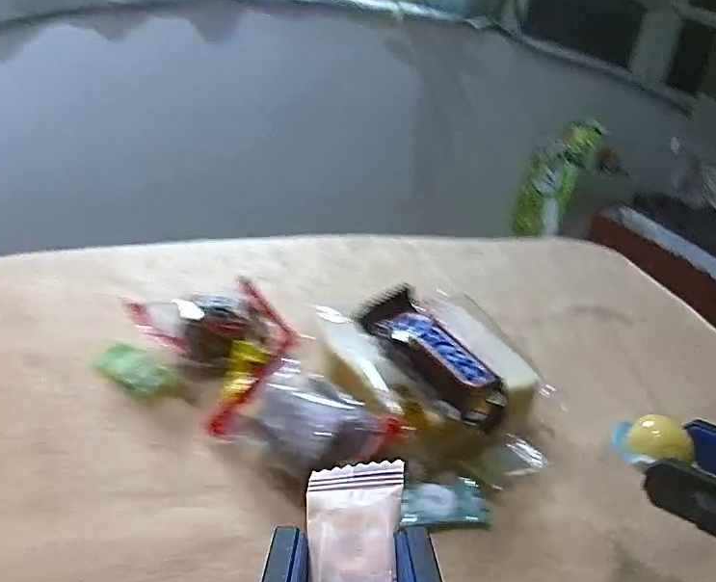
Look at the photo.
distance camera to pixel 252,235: 35.3in
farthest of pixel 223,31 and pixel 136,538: pixel 223,31
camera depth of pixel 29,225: 28.8in
